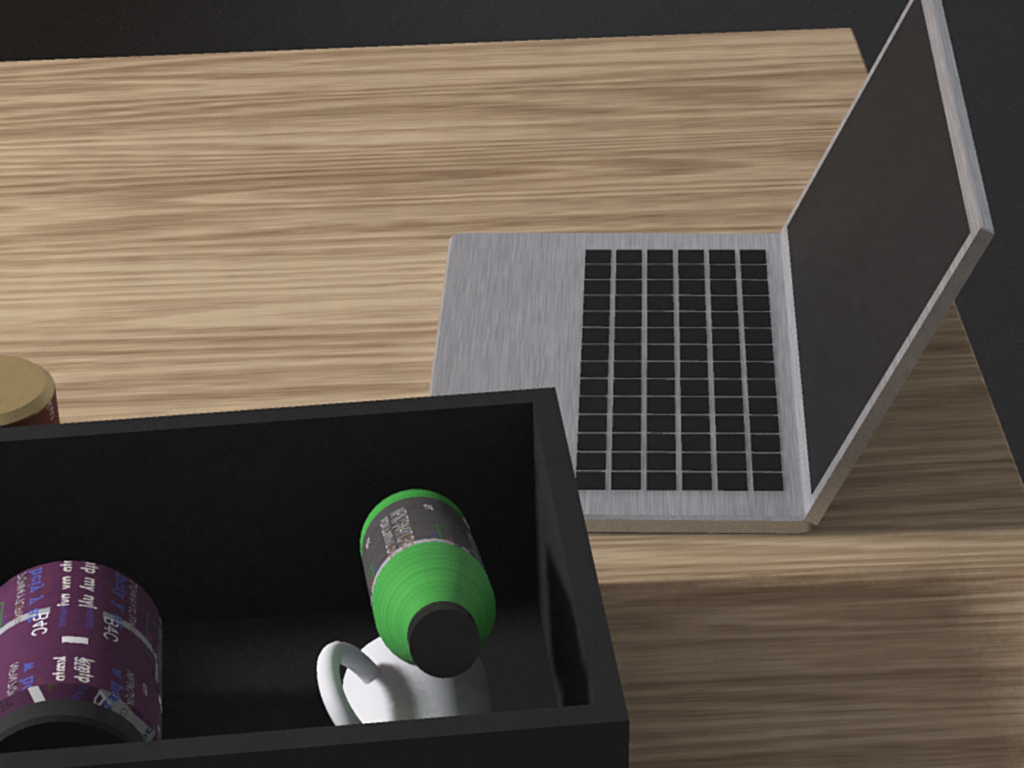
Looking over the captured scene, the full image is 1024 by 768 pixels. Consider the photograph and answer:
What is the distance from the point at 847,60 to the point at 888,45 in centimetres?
32.0

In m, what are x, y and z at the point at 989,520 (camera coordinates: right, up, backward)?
(0.253, -0.072, -1.412)

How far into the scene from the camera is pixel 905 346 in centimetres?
134.4

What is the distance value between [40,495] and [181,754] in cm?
25.8

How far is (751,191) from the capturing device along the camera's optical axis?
1.734 meters

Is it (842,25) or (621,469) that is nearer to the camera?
(621,469)

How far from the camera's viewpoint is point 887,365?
135.9 centimetres

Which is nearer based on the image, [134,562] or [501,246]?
[134,562]

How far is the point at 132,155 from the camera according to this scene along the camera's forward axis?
5.900 feet

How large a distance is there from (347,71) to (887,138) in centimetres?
52.0

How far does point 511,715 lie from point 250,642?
0.891ft

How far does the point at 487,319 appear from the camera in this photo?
1.579 metres

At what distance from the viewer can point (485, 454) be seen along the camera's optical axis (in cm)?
131.1

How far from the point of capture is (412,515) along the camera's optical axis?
1.221 metres

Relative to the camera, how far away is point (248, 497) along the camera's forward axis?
131.0 centimetres

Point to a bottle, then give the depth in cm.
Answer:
[427, 582], 113.9 cm

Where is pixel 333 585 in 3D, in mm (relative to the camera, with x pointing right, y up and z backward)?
(-90, -102, -1343)

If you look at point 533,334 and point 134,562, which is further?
point 533,334
